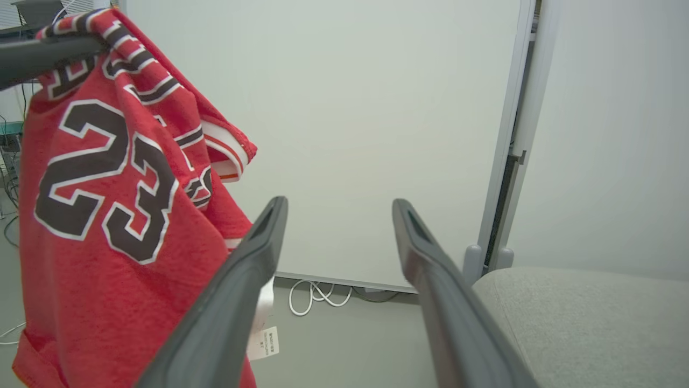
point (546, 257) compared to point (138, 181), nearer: point (138, 181)
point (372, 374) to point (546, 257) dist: 546 millimeters
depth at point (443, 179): 671 millimeters
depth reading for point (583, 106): 556 millimeters
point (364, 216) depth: 743 millimeters
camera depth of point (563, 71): 541 millimeters
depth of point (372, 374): 625 millimeters
